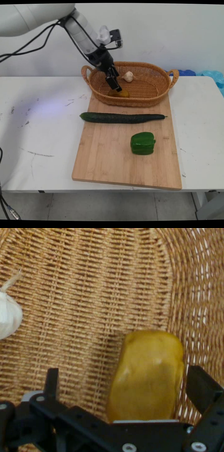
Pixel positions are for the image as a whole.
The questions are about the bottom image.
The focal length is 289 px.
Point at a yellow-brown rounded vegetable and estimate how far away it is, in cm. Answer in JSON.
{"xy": [146, 377], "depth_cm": 21.5}
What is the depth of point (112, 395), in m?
0.22
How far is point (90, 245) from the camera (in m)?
0.28
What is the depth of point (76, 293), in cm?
27.8
